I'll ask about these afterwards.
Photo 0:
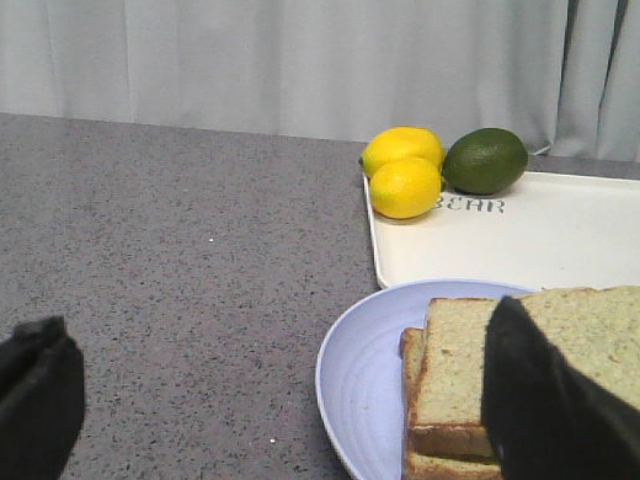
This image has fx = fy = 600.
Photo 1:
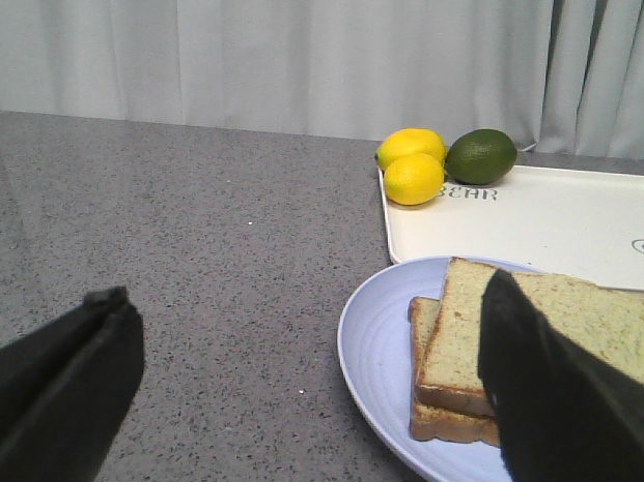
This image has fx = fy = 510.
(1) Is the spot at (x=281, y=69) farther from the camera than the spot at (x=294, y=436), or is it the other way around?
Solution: The spot at (x=281, y=69).
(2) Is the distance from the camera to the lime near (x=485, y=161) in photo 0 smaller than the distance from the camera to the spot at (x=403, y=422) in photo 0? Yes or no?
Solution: No.
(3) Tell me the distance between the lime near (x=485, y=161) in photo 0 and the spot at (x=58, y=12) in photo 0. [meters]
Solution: 0.500 m.
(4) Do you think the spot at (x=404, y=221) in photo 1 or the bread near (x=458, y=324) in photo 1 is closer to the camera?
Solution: The bread near (x=458, y=324) in photo 1.
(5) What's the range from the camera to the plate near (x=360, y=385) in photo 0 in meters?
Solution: 0.365 m.
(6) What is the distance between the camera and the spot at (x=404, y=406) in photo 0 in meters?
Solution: 0.352 m.
